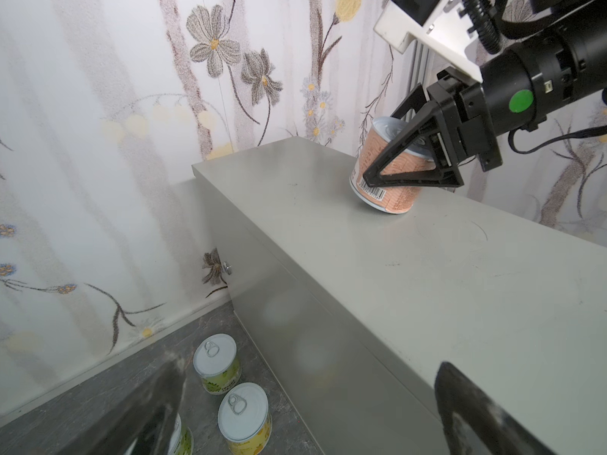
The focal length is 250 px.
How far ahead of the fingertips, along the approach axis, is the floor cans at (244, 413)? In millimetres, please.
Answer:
163 mm.
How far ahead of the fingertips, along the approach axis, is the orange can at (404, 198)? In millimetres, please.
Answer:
174 mm.
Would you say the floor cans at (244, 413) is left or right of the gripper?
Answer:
Left.
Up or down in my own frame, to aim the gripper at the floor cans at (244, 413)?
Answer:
Down.
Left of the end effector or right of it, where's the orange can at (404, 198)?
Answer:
Right.
